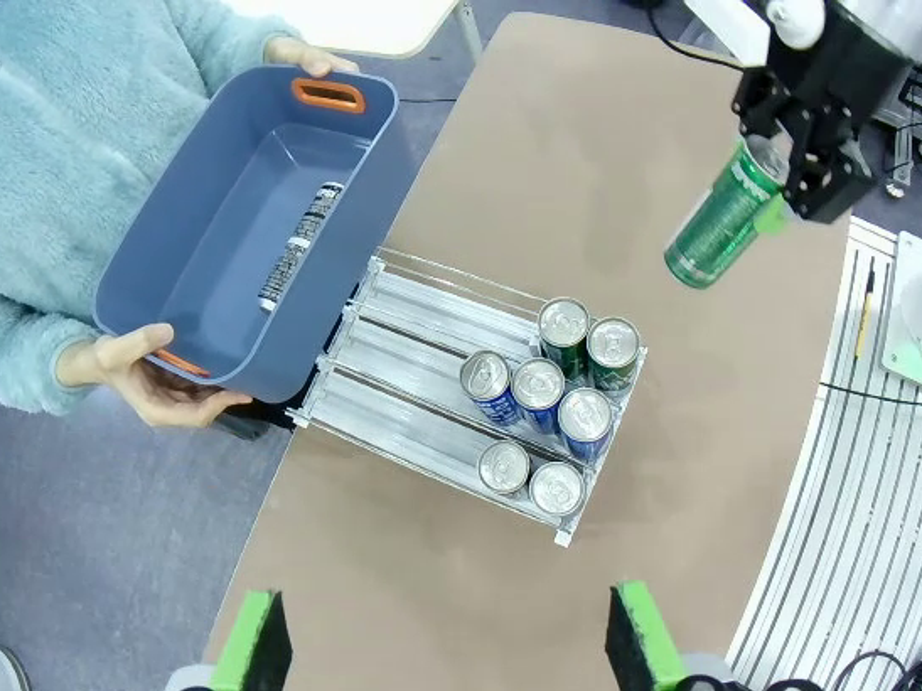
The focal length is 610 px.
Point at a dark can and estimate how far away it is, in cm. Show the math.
Position in the image: (538, 383)
Edges: (531, 423), (542, 359)
Size in pixels = √((542 - 531)² + (423 - 359)²) = 65 px
Actual size ≈ 6.6 cm
Distance = focal length × actual size / size in pixels = 610 × 6.6 / 65 = 61.9 cm
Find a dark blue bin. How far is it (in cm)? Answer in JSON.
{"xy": [280, 133], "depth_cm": 62.6}
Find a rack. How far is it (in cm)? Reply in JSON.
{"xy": [385, 391], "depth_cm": 75.5}
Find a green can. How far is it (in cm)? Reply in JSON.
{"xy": [713, 236], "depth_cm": 41.5}
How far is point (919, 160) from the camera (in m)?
1.465
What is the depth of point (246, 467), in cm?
178.7
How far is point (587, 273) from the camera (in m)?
0.734
